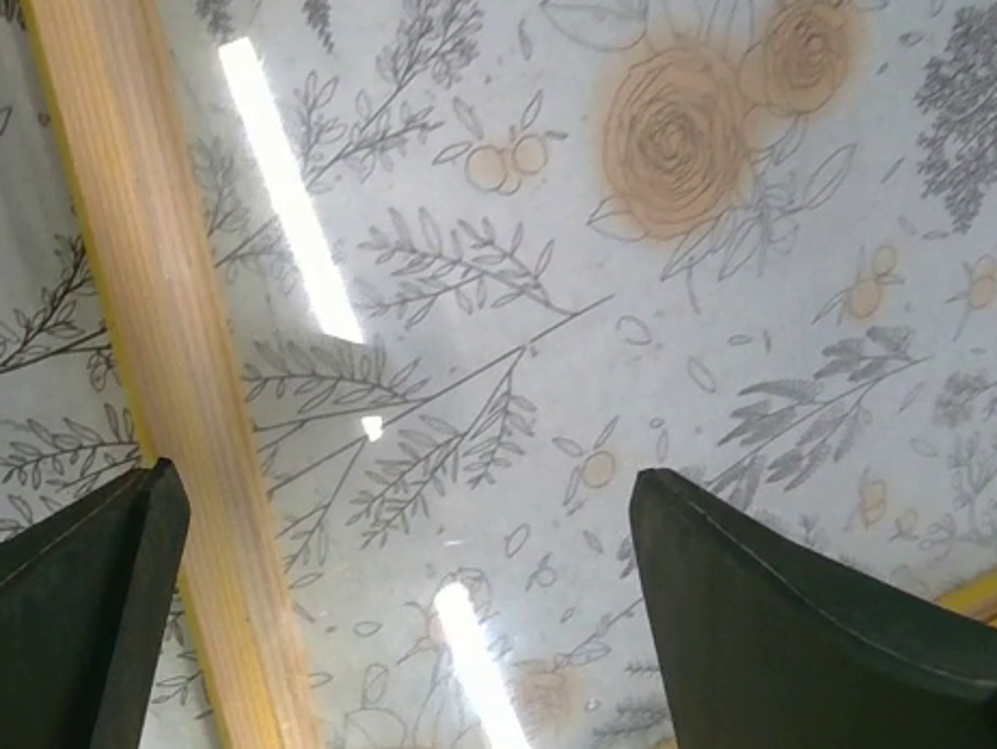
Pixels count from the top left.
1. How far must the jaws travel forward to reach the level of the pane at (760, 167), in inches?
Roughly 3.7 in.
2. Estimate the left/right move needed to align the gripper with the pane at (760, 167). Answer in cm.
8.2 cm right.
